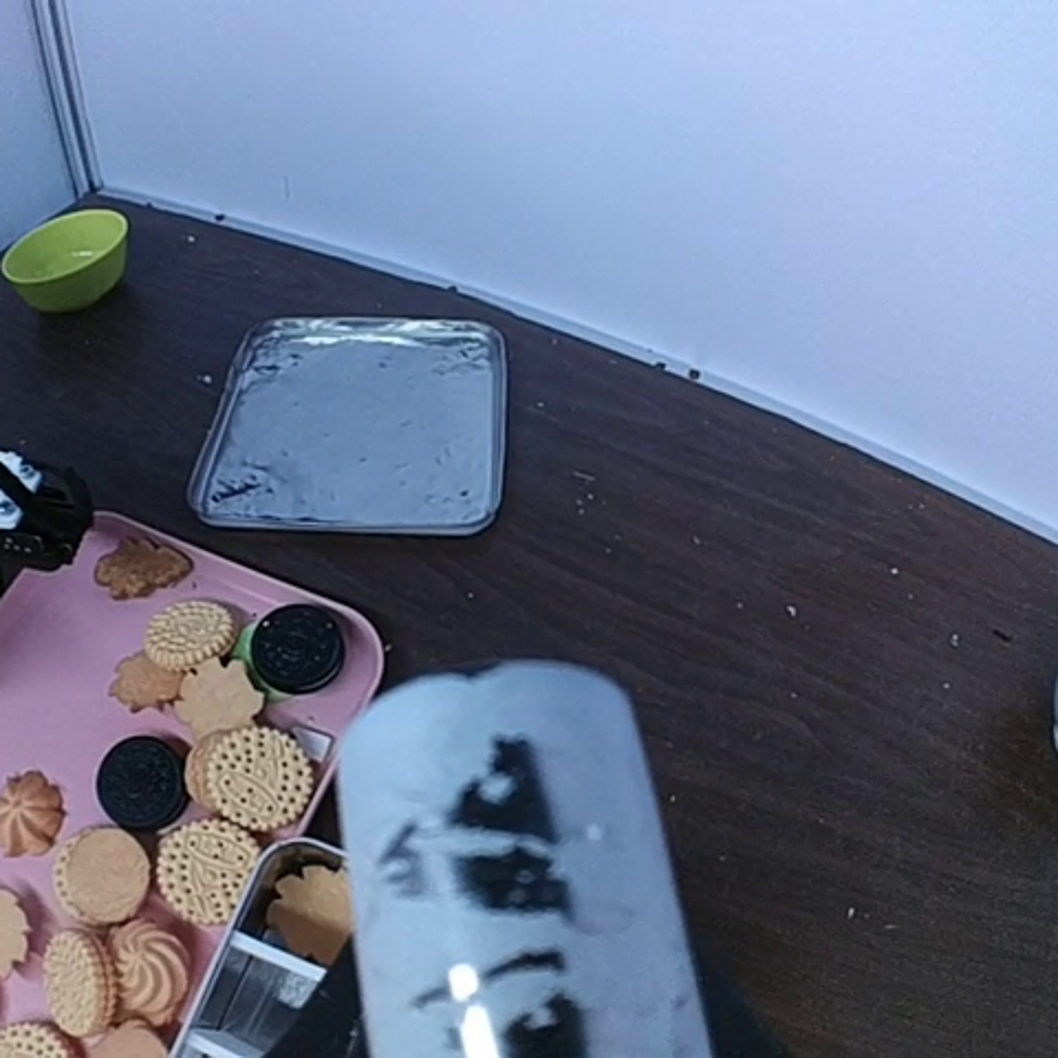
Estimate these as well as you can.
The pink tray at column 40, row 662 is where the silver tray at column 353, row 424 has to end up. Which way does it move, left or right?
Answer:
Left
Picture-wise, does getting the pink tray at column 40, row 662 to the silver tray at column 353, row 424 require moving it down or up?
Answer:
Up
If the robot picked up the silver tray at column 353, row 424, would it need to carry it left or right to reach the green bowl at column 73, row 276?
Answer:
Left
Does the silver tray at column 353, row 424 measure over 40 cm across? Answer yes or no.
Answer:
No
